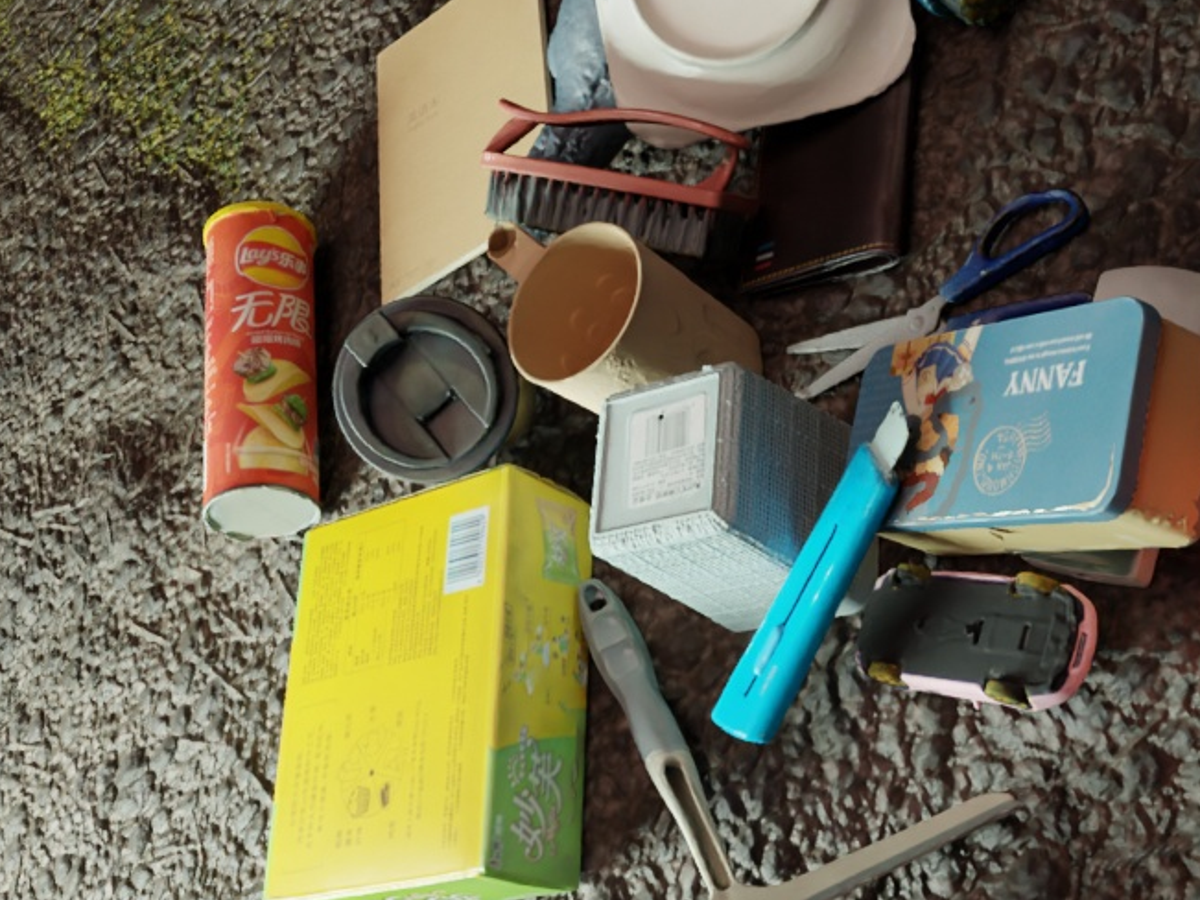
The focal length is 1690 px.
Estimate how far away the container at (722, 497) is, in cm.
76.3
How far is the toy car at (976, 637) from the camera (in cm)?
70.9
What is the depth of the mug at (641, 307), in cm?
85.0
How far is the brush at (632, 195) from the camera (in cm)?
86.2
